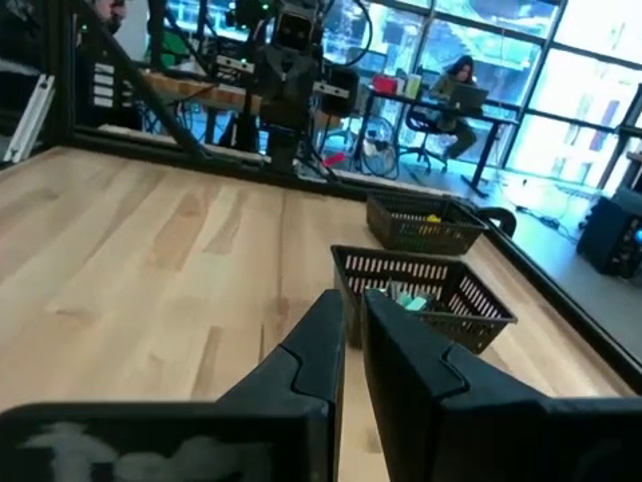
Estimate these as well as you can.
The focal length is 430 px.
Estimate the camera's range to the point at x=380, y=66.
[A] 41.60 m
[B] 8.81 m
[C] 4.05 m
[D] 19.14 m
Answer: [C]
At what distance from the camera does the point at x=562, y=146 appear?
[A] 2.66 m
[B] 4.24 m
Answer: [B]
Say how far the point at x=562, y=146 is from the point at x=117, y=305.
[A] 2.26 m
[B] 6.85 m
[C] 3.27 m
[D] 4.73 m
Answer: [D]
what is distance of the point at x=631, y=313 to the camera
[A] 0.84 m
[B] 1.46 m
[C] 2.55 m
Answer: [C]
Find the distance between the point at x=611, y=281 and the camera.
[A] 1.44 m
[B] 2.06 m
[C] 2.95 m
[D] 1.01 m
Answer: [C]
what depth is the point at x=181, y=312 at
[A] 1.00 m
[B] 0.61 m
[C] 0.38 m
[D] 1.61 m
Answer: [C]
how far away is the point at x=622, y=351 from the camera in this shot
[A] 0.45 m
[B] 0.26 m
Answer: [A]
